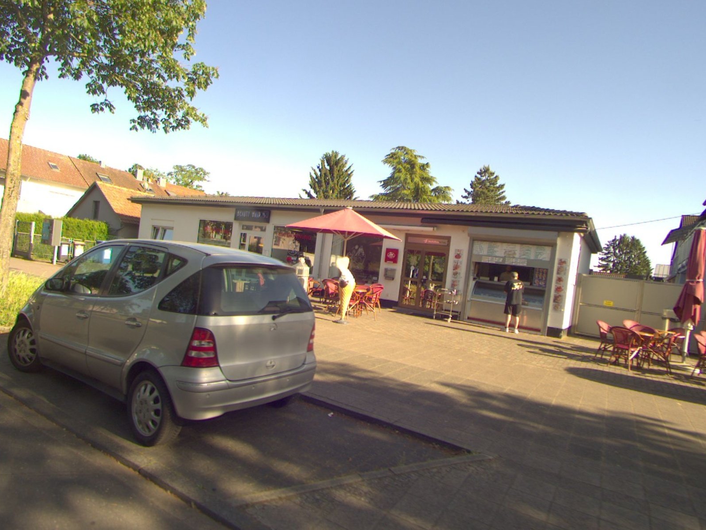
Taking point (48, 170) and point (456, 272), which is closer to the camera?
point (456, 272)

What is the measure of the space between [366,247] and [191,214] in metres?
8.72

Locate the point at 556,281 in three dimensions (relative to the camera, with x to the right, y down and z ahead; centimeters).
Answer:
(590, 47, 1269)

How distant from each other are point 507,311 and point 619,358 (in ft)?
12.0

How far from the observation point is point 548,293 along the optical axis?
12.8m

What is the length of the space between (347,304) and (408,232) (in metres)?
5.38

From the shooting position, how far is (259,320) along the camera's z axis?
360 centimetres

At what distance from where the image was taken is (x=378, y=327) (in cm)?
1062

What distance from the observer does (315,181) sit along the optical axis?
63.4 metres

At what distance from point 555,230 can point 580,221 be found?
2.17 feet

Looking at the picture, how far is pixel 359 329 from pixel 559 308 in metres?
6.34

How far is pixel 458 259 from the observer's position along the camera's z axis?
46.6ft

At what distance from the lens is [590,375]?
308 inches

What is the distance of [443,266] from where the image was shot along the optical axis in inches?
576

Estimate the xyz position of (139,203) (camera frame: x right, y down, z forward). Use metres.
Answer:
(-11.32, -3.12, 23.01)

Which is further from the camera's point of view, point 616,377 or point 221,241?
point 221,241

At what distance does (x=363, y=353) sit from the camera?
7381 mm

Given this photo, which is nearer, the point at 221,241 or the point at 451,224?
the point at 451,224

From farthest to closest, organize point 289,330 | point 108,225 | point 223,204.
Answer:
1. point 108,225
2. point 223,204
3. point 289,330

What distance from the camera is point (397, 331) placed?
34.0 ft

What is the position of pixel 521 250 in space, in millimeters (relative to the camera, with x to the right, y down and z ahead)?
(5100, -417, 13225)

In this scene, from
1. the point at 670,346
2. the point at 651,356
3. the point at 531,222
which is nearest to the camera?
the point at 651,356

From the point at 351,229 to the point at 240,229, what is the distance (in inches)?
350
